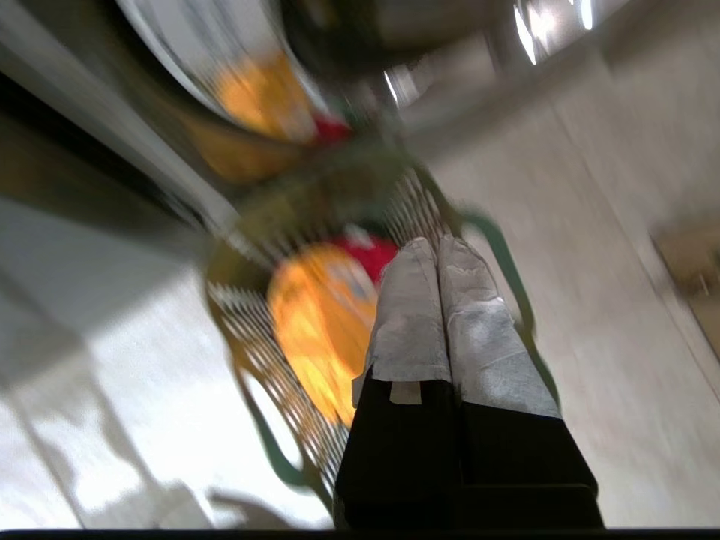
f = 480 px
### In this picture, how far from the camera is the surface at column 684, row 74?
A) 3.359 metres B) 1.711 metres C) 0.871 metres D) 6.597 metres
C

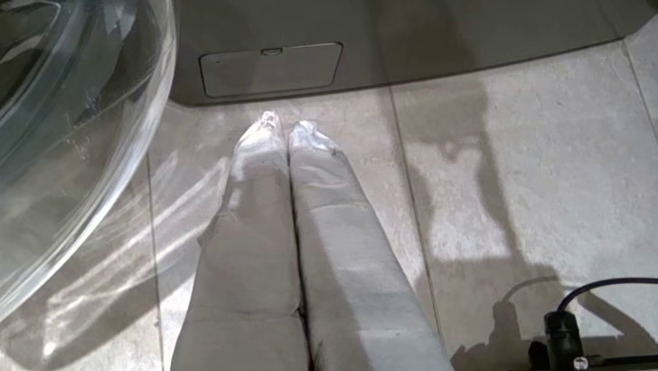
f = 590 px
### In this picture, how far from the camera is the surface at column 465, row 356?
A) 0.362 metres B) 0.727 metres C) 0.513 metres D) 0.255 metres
B

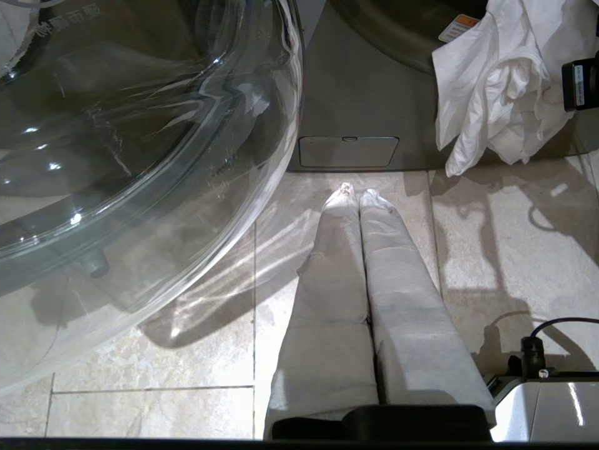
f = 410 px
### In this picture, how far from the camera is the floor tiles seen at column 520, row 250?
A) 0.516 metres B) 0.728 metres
B

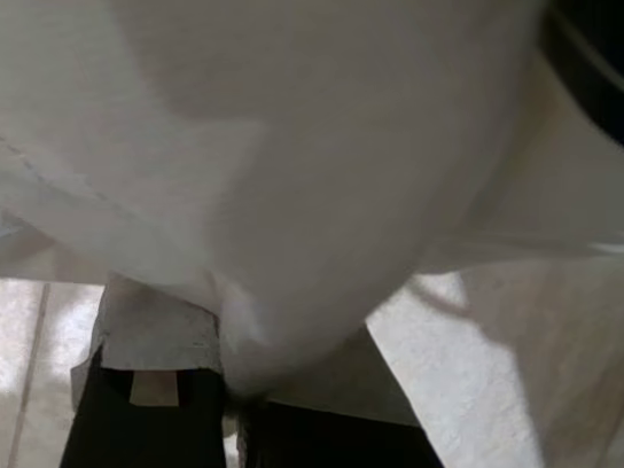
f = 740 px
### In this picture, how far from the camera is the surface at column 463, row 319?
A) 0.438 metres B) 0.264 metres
A

